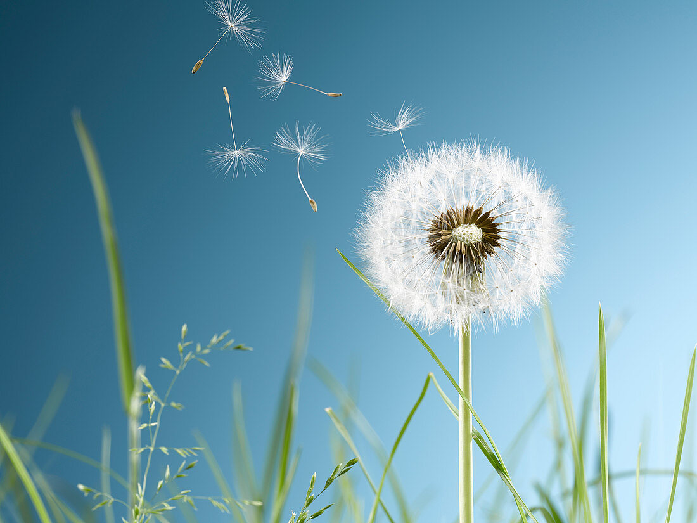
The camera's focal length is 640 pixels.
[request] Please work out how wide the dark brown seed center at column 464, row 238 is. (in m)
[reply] 0.015
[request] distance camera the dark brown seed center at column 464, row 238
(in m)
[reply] 0.130
